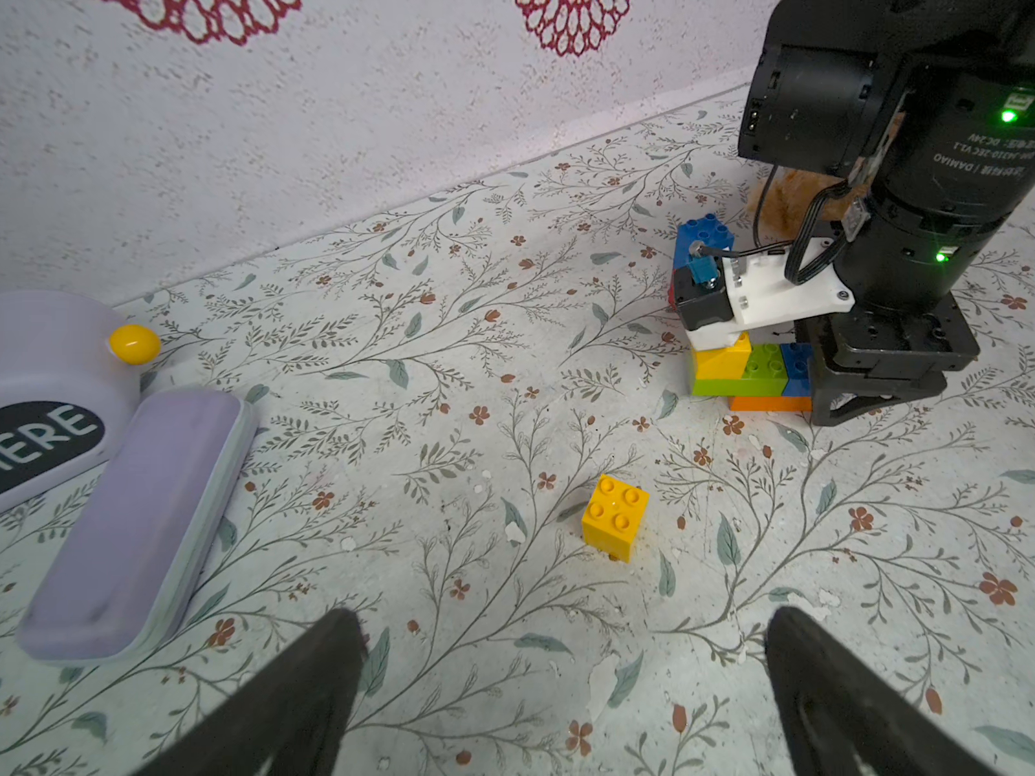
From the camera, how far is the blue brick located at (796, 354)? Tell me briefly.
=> Depth: 0.299 m.
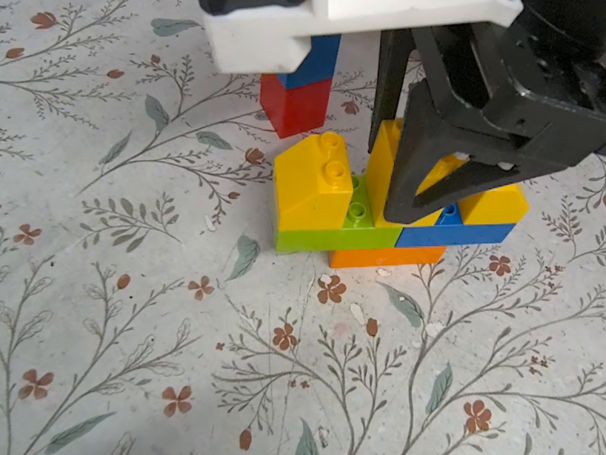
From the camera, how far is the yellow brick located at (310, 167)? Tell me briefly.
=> Depth: 0.220 m.
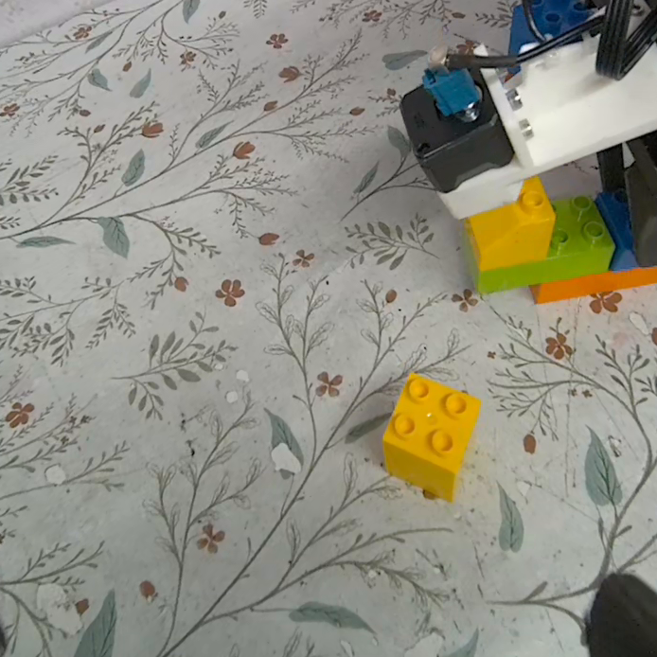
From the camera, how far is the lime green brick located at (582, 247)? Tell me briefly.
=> Depth: 0.277 m.
